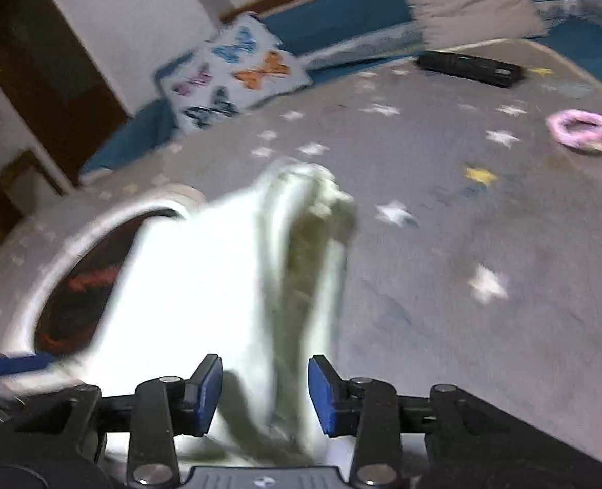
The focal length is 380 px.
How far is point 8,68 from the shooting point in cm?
194.2

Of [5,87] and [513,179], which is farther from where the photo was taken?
[5,87]

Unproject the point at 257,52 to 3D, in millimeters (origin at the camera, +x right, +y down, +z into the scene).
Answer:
(-175, -865, 1545)

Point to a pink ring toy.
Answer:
(587, 131)

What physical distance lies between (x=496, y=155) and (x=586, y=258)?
125 mm

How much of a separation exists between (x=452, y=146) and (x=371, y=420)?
281mm

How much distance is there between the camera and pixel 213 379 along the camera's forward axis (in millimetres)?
116

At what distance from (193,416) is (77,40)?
8.445 ft

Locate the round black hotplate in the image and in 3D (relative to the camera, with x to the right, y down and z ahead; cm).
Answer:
[84,285], at (-25.1, 4.5, 39.1)

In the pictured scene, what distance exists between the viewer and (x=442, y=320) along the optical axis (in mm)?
189

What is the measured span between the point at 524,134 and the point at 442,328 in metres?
0.203

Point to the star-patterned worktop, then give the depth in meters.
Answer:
(495, 233), 0.216 meters

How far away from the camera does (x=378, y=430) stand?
0.071m

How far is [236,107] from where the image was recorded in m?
1.543

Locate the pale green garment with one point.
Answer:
(213,285)

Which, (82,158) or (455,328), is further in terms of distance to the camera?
(82,158)

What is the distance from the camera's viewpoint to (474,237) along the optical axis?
221 mm

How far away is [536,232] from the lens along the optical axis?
203mm

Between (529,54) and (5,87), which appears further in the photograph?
(5,87)

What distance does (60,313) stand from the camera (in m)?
0.369

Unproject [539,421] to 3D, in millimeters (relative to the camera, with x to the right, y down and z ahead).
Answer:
(107, 74, 129)
